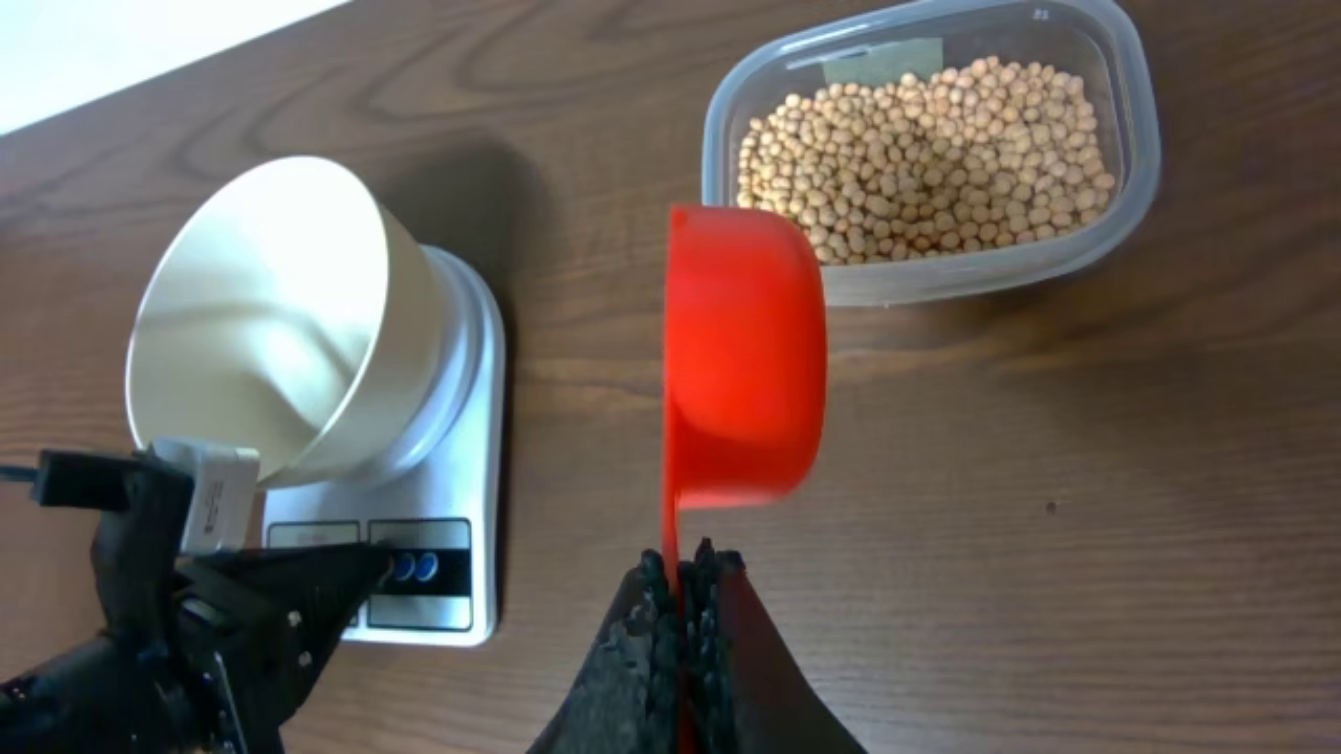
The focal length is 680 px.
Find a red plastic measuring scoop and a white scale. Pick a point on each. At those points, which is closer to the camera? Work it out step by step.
Red plastic measuring scoop: at (742, 419), depth ≈ 9.3 cm
White scale: at (415, 501), depth ≈ 35.5 cm
Comparison: 9.3 < 35.5
Closer to the camera: red plastic measuring scoop
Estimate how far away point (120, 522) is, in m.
0.251
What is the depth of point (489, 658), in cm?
34.2
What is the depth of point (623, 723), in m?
0.061
